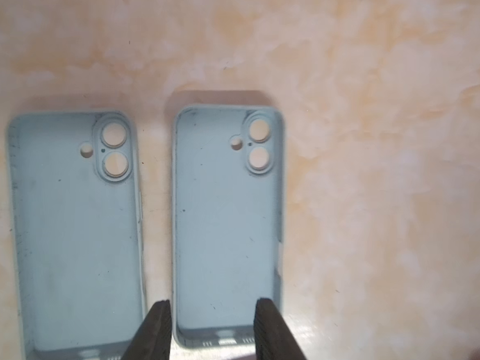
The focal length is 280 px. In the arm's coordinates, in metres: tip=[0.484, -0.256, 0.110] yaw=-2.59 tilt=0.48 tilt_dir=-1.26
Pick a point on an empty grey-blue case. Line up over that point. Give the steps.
Empty grey-blue case: at (224, 224)
Spot straight below the gripper: (191, 241)
Error right in the image ≈ 0.022 m
Error up in the image ≈ 0.010 m
Image right, in the arm's axes = (cos(yaw), sin(yaw)) = (cos(-2.59), sin(-2.59)) = (-0.852, -0.524)
Image up, in the arm's axes = (-sin(yaw), cos(yaw)) = (0.524, -0.852)
Move = error right * image right + error up * image up = 0.022 * (-0.852, -0.524) + 0.010 * (0.524, -0.852) = (-0.014, -0.020) m
Goal = tip + move = (0.484, -0.256) + (-0.014, -0.020) = (0.470, -0.276) m
Length of the move = sqrt((-0.014)^2 + (-0.020)^2) = 0.024 m
Lined up to begin with (within 0.02 m)? 0.024 >= 0.02, so no
